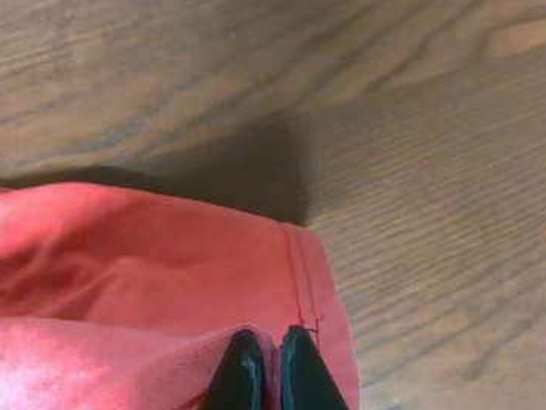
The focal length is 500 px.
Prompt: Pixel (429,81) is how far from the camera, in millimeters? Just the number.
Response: 306

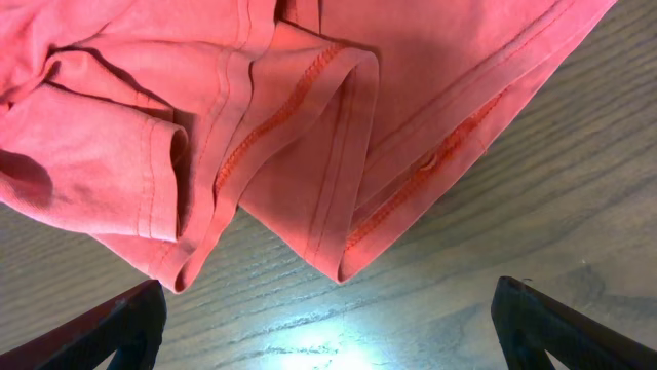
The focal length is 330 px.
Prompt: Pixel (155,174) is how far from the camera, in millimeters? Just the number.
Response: 163

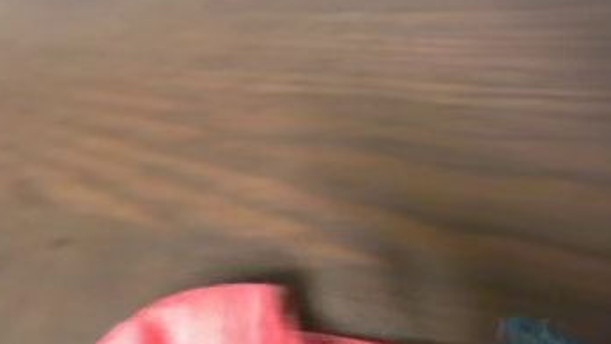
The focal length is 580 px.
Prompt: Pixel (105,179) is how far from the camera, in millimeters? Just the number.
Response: 285

